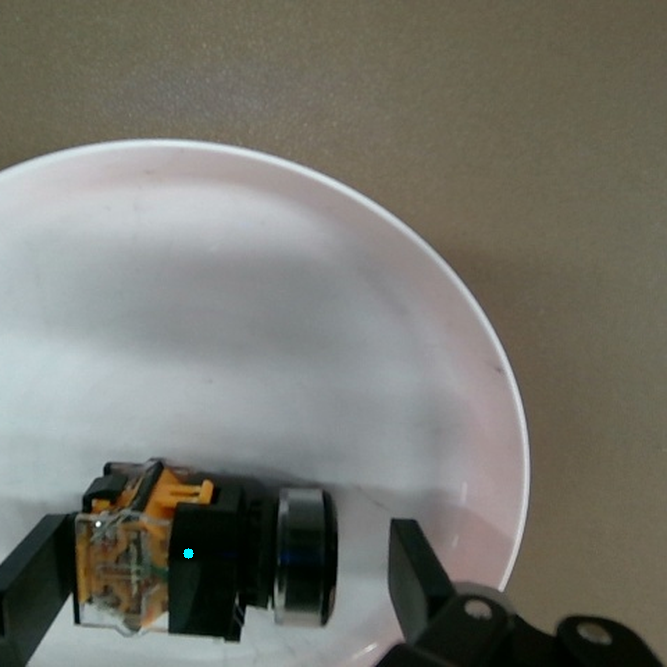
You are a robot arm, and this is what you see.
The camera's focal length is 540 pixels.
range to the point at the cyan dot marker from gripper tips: 0.03 metres
